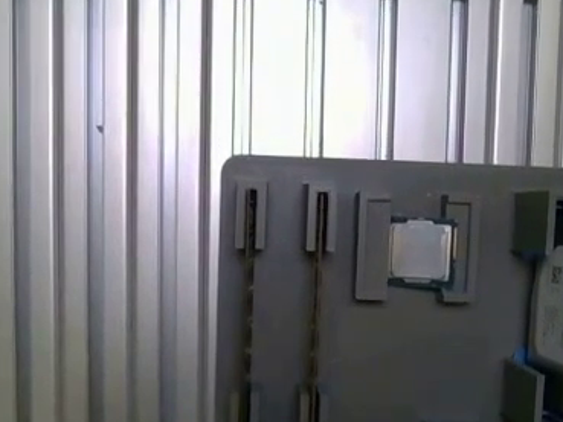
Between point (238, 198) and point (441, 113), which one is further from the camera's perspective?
point (441, 113)

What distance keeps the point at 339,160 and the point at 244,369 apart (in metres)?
0.124

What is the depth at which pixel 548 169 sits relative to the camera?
0.335 metres

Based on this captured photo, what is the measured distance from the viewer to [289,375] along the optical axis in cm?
32.3

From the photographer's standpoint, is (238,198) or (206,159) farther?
(206,159)

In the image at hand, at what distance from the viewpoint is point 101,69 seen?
329 millimetres

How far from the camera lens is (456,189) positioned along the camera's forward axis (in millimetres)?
330

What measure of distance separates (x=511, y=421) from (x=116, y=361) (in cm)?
22.3

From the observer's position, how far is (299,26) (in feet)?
1.099

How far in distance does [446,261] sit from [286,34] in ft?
0.489

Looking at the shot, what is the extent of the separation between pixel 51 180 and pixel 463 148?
0.226 metres

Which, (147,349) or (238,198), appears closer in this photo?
(238,198)

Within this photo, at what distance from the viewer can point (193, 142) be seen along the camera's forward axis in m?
0.331

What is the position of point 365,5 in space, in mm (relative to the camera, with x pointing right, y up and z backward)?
(45, 111, -337)

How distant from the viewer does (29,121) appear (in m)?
0.327

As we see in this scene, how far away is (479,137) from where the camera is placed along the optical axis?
339mm

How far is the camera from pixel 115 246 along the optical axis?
32.8cm

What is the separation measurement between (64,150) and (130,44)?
6.7cm

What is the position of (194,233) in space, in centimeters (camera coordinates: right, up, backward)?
(-4.8, -1.3, -33.0)

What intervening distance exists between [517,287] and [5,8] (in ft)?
1.035

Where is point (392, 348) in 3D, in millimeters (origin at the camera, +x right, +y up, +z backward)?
(61, -75, -327)
